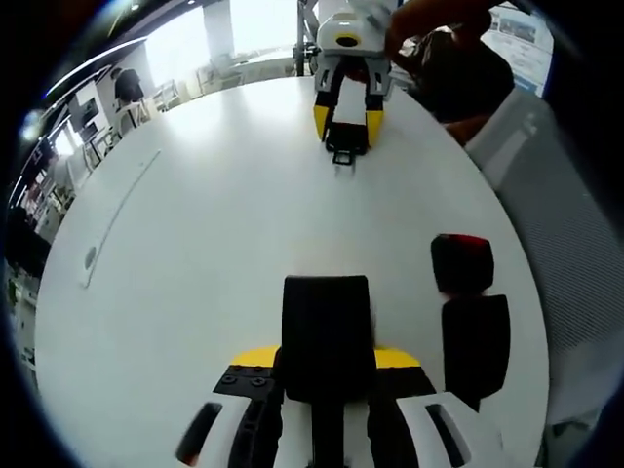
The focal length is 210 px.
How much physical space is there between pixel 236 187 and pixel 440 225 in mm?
216

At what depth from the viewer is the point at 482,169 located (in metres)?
0.242

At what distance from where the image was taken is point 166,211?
19.8 cm

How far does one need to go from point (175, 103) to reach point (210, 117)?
374.3cm

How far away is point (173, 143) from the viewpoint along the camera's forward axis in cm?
30.1

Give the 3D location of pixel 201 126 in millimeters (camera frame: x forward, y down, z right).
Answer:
(326, -258, -251)

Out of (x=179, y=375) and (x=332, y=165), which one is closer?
(x=179, y=375)

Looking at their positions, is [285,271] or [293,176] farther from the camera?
[293,176]

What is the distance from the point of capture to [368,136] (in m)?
0.224

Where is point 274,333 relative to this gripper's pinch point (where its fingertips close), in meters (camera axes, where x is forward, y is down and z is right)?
(0.016, 0.001, -0.035)

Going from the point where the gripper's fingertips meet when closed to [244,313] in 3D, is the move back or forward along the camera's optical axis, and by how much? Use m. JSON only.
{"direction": "forward", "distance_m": 0.024}

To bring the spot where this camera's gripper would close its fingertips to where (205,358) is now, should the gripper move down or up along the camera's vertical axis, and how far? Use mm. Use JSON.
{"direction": "down", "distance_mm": 23}

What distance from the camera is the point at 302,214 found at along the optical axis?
18.5cm

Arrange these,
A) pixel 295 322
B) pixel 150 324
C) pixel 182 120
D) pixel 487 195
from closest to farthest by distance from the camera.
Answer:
pixel 295 322, pixel 150 324, pixel 487 195, pixel 182 120

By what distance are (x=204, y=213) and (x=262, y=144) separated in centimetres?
13.0

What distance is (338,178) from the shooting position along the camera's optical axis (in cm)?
20.9

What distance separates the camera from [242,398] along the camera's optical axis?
0.179 ft

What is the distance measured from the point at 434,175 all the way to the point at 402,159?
0.045 meters

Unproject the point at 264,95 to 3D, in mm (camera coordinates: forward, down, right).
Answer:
(401, -386, -140)

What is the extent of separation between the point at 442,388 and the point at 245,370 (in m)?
0.133

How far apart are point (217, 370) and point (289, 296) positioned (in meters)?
0.084

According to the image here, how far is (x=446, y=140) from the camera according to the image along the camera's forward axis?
0.267 m

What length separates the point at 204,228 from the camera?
181 millimetres

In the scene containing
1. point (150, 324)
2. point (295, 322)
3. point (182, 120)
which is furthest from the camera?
point (182, 120)

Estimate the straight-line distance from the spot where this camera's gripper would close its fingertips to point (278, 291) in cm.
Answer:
5.5

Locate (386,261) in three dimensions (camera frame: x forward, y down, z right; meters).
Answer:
(0.158, 0.011, 0.053)

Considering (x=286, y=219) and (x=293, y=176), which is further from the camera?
(x=293, y=176)
